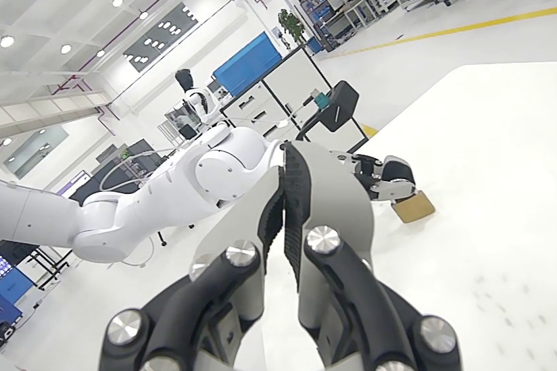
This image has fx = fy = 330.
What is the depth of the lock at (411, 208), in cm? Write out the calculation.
Physical size ~ 4.2 cm
Edge pixels: (397, 215), (429, 201)
Apparent size = sqrt((429 - 397)**2 + (215 - 201)**2) = 35 px
Depth = focal length * physical size / apparent size = 330 * 4.2 / 35 = 39.6 cm
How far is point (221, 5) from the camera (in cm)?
603.6
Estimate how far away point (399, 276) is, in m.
0.375
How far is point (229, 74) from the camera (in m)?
1.861
